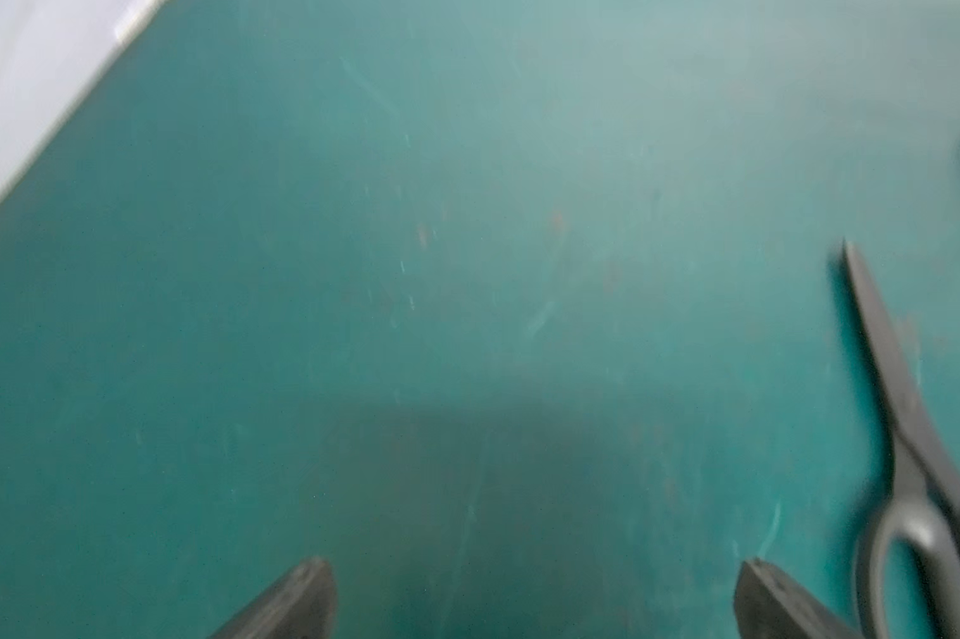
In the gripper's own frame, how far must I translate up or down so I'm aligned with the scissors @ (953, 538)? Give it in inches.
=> Down by 1.4 inches
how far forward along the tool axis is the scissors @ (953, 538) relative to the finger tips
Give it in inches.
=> 1.6 inches
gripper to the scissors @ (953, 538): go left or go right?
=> Right
